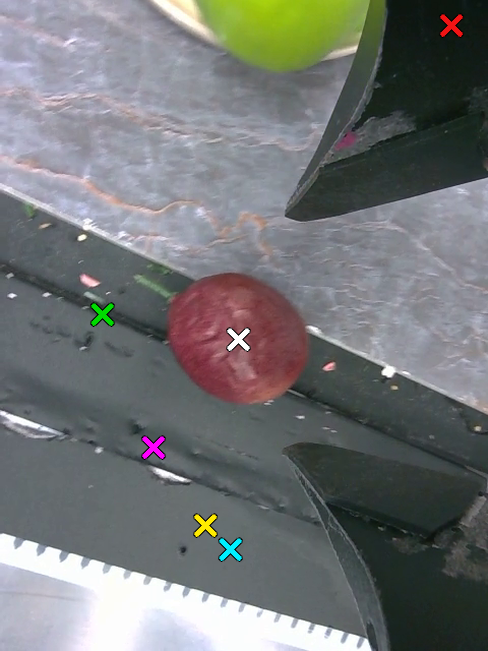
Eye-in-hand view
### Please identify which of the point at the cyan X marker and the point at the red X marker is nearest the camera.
point at the red X marker

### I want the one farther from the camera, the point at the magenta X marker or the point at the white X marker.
point at the magenta X marker

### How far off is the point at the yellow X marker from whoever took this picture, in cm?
20.5

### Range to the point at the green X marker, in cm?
19.6

